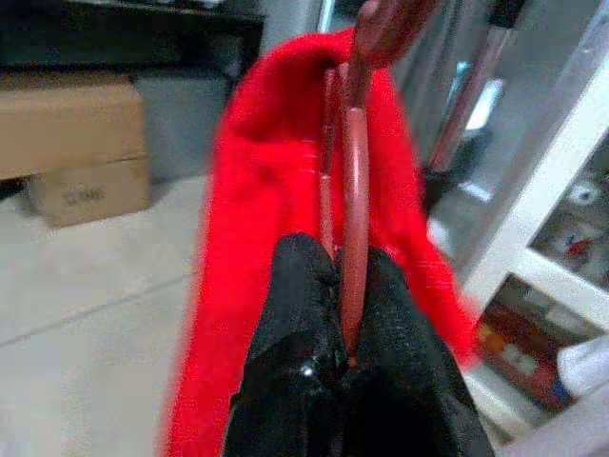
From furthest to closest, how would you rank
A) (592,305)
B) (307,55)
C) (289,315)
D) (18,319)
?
(18,319), (592,305), (307,55), (289,315)

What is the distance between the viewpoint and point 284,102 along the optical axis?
0.13 m

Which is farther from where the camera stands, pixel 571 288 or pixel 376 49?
pixel 571 288

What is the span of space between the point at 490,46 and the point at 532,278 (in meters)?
0.62

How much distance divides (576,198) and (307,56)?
785 millimetres

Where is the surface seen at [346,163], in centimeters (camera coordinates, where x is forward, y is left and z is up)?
(7.6, -0.8, 1.2)

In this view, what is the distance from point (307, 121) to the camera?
0.455 ft

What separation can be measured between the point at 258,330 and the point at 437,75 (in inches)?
42.88

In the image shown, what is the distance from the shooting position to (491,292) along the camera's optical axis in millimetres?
826

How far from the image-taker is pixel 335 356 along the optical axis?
0.198 ft

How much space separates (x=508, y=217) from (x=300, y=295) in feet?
2.65

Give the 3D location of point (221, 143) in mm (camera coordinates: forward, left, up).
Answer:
(141, 30, 29)

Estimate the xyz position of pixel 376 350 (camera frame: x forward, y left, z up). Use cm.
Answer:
(6.0, -1.1, -2.0)

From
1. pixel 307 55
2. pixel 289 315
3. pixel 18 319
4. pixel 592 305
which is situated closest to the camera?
pixel 289 315

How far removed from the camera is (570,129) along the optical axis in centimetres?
65.6

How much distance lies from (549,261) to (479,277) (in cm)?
14.0

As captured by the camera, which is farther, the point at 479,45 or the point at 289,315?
the point at 479,45

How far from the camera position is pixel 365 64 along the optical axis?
0.07m

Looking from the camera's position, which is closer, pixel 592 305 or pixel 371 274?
pixel 371 274

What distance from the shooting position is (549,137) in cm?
68.2

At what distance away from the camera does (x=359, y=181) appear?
2.89 inches

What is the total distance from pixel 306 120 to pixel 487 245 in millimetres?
771

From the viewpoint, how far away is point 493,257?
0.80 meters
